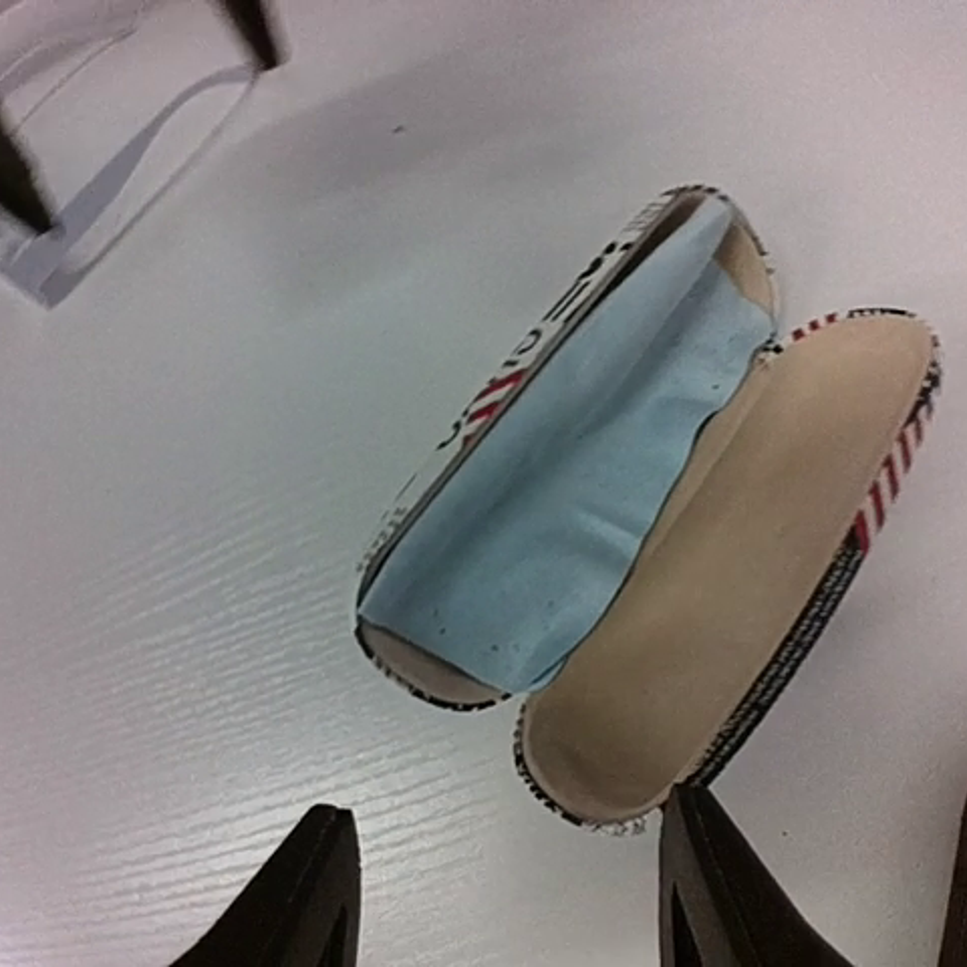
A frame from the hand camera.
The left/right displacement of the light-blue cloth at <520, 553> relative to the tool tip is 0.8 cm right.
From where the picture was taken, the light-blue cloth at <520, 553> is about 17.9 cm away.
